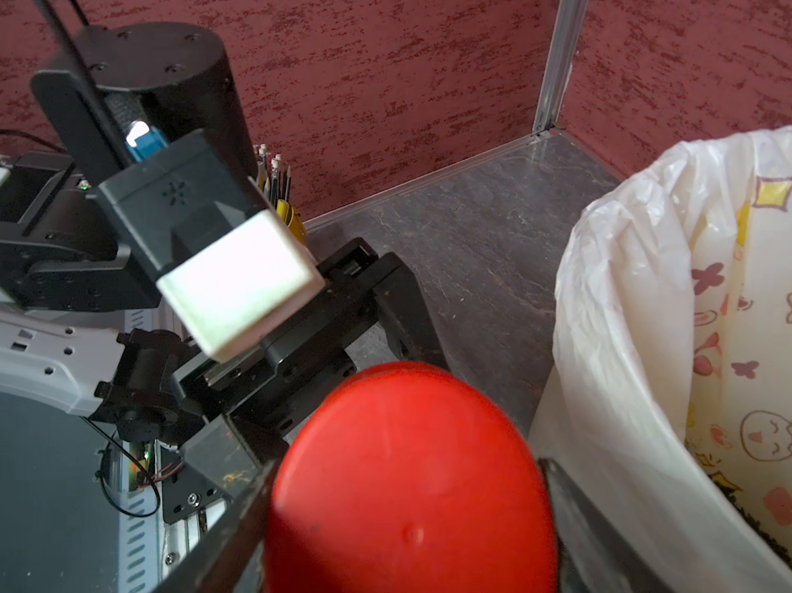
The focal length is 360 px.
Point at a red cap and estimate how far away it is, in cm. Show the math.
Pixel: (409, 518)
Opposite edges: (274, 485), (544, 485)
Size in pixels = 544 − 274 = 270 px
True size ≈ 5.9 cm
Distance from the camera = focal length × true size ÷ size in pixels = 360 × 5.9 ÷ 270 = 7.9 cm
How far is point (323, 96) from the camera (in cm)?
56.0
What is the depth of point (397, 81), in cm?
59.6
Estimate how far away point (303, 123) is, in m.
0.576
